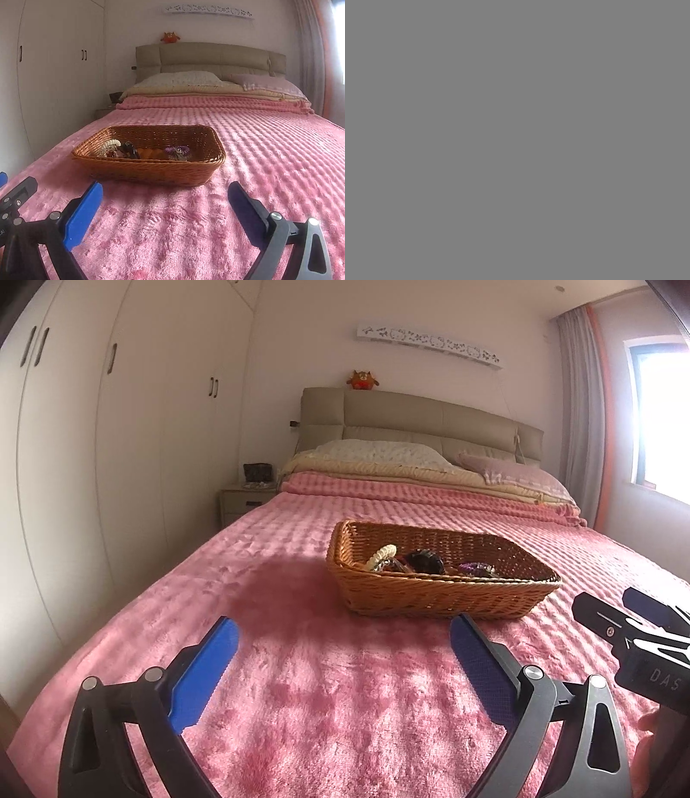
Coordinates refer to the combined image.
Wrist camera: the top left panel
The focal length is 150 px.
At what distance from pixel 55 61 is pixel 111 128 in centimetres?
121.7

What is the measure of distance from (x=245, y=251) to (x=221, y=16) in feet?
7.152

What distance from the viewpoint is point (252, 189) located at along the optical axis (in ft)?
0.790

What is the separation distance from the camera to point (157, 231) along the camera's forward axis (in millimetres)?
178

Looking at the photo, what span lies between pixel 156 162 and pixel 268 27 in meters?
2.318

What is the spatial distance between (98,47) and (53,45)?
80.5cm

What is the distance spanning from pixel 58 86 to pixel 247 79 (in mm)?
1652

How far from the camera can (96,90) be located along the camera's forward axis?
66.44 inches

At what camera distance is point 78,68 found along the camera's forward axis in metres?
1.295

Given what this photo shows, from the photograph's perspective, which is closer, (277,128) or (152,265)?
(152,265)

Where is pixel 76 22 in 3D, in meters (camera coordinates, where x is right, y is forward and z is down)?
(-1.008, 1.058, -1.268)

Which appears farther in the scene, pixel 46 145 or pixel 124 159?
pixel 46 145

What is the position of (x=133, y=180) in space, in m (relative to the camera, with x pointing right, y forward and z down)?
(-0.071, 0.267, 0.073)

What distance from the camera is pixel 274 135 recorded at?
1.543 feet

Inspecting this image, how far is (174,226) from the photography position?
18.5cm

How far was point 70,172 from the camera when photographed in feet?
0.983

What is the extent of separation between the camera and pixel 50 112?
1000 mm

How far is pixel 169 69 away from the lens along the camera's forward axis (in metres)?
1.606

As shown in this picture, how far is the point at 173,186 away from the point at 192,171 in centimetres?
5.8

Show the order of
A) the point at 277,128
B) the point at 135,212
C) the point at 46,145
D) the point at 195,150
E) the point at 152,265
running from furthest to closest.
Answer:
the point at 46,145, the point at 277,128, the point at 195,150, the point at 135,212, the point at 152,265

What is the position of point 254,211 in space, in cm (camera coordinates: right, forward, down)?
(4.6, 7.2, 4.0)

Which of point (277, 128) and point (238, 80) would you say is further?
point (238, 80)

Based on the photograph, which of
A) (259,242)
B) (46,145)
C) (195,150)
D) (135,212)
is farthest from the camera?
(46,145)
